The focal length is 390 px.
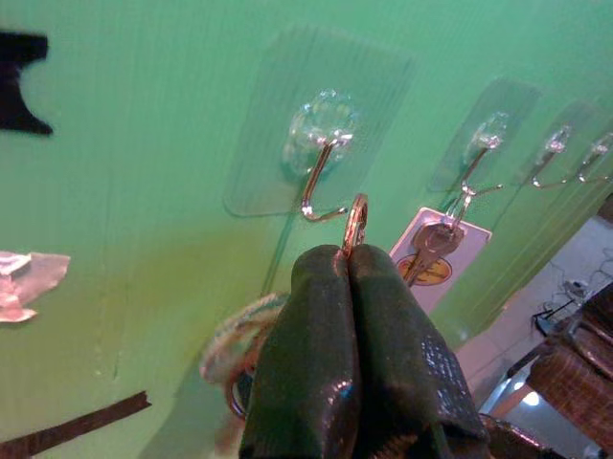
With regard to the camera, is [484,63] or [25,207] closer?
[25,207]

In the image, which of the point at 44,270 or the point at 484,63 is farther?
the point at 484,63

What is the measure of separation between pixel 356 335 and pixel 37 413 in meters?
0.14

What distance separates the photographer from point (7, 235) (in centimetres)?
9.5

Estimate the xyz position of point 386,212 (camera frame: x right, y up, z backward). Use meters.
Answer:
(0.036, 0.008, -0.186)

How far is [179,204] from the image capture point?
0.12 metres

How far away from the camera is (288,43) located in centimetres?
10.5

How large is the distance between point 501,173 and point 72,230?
225 millimetres

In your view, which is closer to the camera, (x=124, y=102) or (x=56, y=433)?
(x=124, y=102)

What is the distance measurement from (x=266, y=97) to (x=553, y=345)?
122.8 cm

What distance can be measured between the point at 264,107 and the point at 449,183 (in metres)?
0.12

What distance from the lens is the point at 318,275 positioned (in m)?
0.08

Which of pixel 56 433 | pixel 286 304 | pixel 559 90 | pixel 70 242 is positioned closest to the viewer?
pixel 286 304

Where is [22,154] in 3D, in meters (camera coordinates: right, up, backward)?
(-0.063, 0.016, -0.086)

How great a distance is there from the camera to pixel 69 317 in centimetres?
12.2

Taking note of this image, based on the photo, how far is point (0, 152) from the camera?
0.08 meters

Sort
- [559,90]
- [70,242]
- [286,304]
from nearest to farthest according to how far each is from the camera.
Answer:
[286,304], [70,242], [559,90]

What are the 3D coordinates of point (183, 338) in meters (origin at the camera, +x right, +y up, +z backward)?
(-0.053, -0.046, -0.163)

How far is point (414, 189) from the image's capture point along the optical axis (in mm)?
188

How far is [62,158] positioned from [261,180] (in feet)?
0.19

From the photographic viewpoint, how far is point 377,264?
8.7 centimetres

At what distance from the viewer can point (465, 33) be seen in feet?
0.47

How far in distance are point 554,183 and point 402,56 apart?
24.8 centimetres
